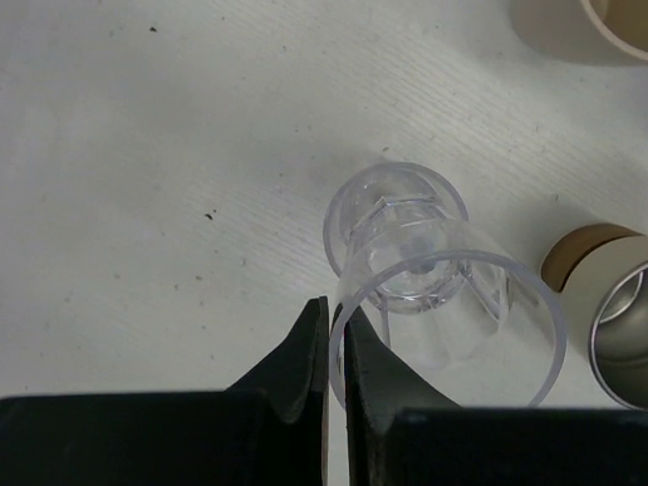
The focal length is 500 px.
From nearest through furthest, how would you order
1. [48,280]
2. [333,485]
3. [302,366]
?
1. [302,366]
2. [333,485]
3. [48,280]

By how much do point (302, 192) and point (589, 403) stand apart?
254 mm

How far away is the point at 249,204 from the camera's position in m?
0.286

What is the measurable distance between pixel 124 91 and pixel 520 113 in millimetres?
218

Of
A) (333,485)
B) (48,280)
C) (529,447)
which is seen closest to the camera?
(529,447)

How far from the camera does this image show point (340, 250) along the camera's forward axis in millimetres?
290

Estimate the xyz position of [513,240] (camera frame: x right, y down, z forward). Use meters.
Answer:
(0.110, -0.002, 0.283)

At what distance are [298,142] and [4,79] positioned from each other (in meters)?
0.166

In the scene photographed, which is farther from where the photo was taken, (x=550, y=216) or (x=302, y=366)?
(x=550, y=216)

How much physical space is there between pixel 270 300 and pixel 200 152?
9.6 centimetres

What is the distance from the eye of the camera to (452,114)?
26.6 centimetres

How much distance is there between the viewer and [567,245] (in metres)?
0.263

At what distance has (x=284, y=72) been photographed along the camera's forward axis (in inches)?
10.42

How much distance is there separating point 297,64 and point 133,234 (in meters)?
0.137

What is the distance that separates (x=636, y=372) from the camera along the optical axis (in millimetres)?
245

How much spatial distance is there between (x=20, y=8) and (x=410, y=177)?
0.229 meters

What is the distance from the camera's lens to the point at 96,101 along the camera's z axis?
10.79 inches

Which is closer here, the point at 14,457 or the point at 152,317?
the point at 14,457

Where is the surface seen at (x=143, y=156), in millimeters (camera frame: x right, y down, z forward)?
(-102, -49, 281)

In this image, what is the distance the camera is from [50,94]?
0.275m

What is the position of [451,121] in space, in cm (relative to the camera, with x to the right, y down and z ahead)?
(7.0, -6.7, 26.7)

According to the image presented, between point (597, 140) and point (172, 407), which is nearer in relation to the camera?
point (172, 407)

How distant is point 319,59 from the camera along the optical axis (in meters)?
0.262
